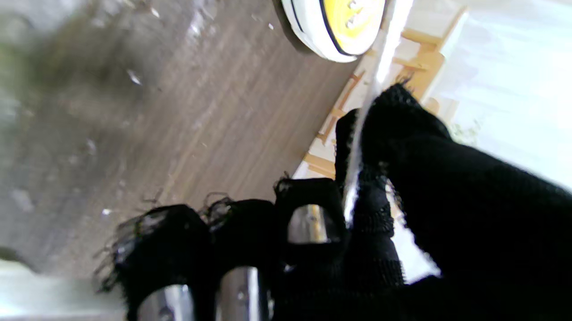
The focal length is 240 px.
Would you say point (160, 179) sits under 0.2 metres away from the camera? Write 1 for yes and 0 for no.
1
Need depth of point (40, 267) from the camera. [m] A rough figure will do.
It's 0.11 metres away.
depth of point (551, 97)
[m] A rough figure will do.
Roughly 0.33 metres from the viewpoint.
Which one's further back, point (514, 127) or point (131, 81)?
Point (514, 127), by depth.
